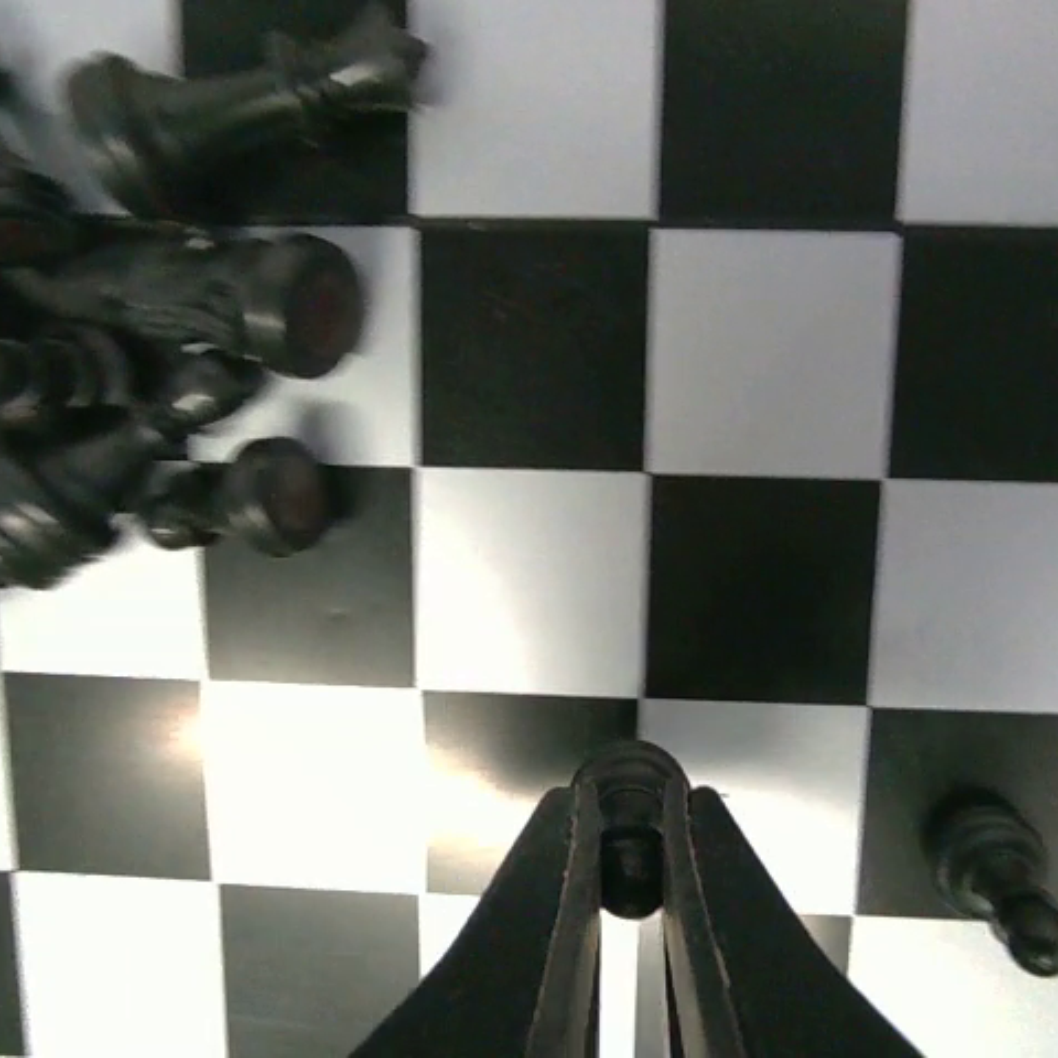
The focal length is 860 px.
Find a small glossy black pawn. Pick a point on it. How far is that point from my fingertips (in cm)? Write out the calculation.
Where the fingertips would meet: at (629, 839), depth ≈ 9.5 cm
Small glossy black pawn: at (984, 849), depth ≈ 11.3 cm
Forward = object depth - fingertip depth = 11.3 - 9.5 = 1.8 cm
Right of the fingertips ≈ 4.7 cm
Down from the fingertips ≈ 0.8 cm
Distance = sqrt(forward^2 + right^2 + down^2) = sqrt(1.8^2 + 4.7^2 + 0.8^2) = 5.1 cm
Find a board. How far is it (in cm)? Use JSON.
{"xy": [774, 428], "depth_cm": 11.4}
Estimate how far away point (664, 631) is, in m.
0.119
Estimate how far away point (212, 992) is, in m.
0.131
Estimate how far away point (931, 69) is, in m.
0.107
